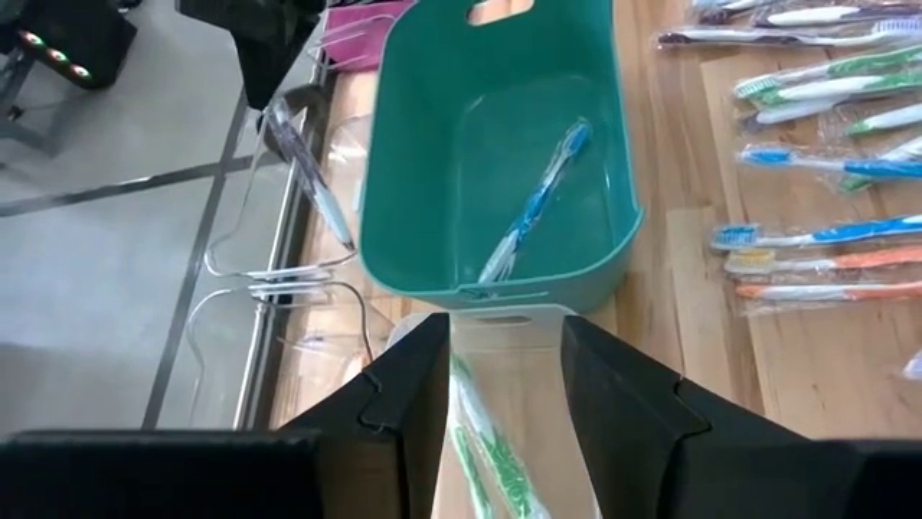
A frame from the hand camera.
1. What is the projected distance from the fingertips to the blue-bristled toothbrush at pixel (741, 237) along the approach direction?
That'd be 23.0 centimeters.
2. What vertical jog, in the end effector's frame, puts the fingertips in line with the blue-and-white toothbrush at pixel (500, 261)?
In the gripper's frame, the vertical correction needed to align with the blue-and-white toothbrush at pixel (500, 261) is 8.2 centimeters down.
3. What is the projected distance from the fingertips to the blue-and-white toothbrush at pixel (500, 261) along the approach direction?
That'd be 28.9 centimeters.
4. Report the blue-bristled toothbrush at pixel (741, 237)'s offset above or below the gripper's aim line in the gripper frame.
In the tool frame, the vertical correction needed to align with the blue-bristled toothbrush at pixel (741, 237) is 4.2 centimeters down.
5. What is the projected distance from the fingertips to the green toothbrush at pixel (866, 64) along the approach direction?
That'd be 28.4 centimeters.
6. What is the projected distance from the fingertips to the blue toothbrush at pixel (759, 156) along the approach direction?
That'd be 24.9 centimeters.
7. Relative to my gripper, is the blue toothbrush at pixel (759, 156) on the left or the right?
I'd say right.
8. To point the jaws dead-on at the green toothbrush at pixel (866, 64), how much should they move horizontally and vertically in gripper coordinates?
In gripper coordinates, pointing the fingers straight at the green toothbrush at pixel (866, 64) calls for a shift of 29.3 centimeters to the right and 7.8 centimeters up.
